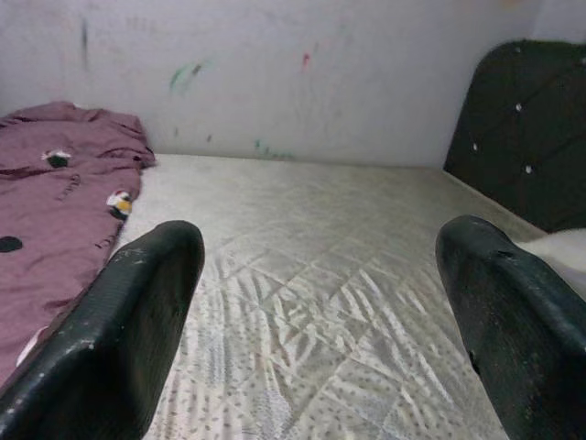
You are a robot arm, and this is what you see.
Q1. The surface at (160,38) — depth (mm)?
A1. Roughly 1206 mm

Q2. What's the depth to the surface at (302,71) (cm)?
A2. Roughly 135.2 cm

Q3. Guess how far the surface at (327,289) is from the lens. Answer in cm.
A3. Roughly 76.9 cm

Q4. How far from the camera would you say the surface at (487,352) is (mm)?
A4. Roughly 77 mm

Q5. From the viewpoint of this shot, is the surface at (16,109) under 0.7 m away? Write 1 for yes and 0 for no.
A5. 0

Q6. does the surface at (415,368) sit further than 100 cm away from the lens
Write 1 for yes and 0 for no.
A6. 0

